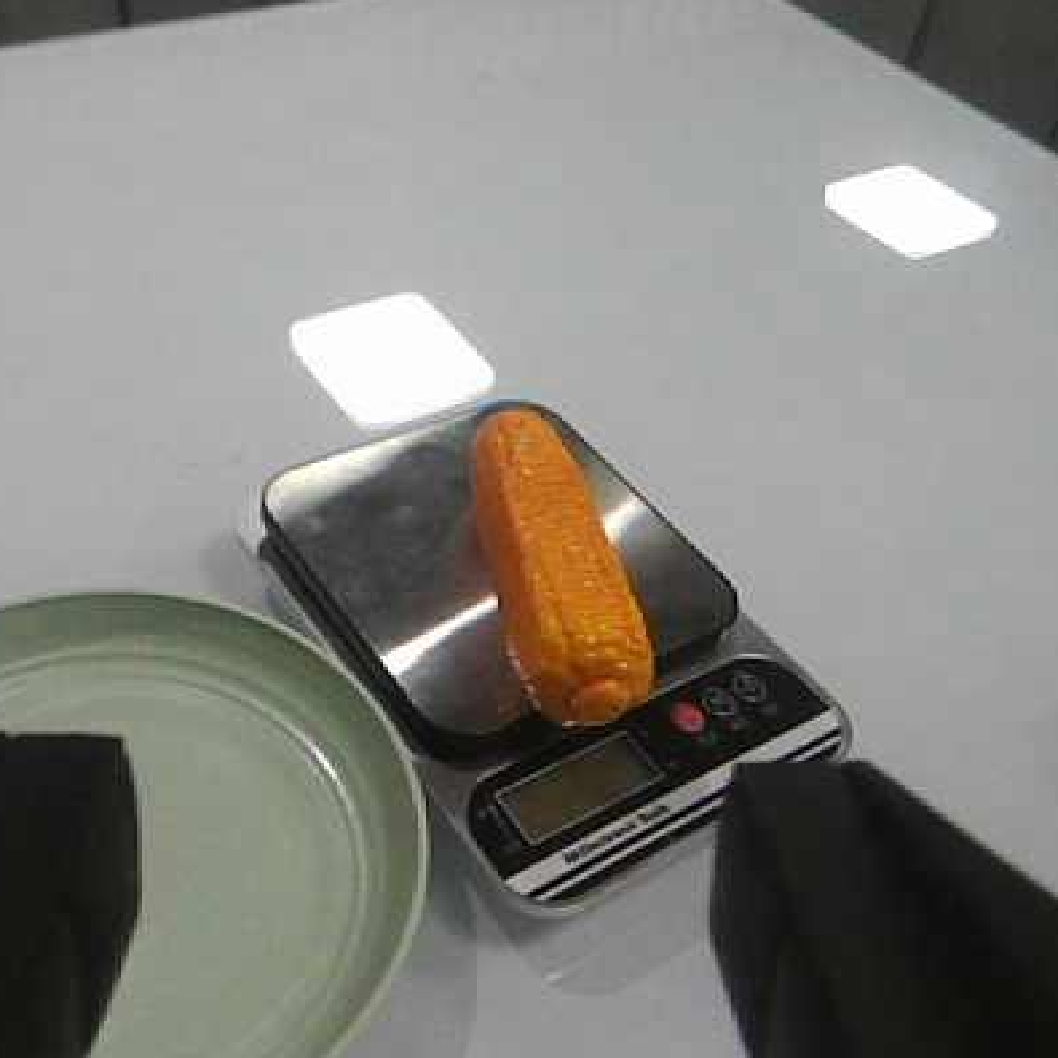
<question>Tell me the distance between the plate @ <277, 780> and the scale @ <365, 545>. (in cm) Digits only.</question>
<answer>9.0</answer>
<question>8 cm of clearance, enough for the corn @ <569, 603>?</question>
<answer>Yep.</answer>
<question>Find the depth of the corn @ <569, 603>. (in cm) Digits only.</question>
<answer>40.3</answer>
<question>For this image, determine the depth of the scale @ <365, 545>. (in cm) Digits only.</question>
<answer>46.6</answer>
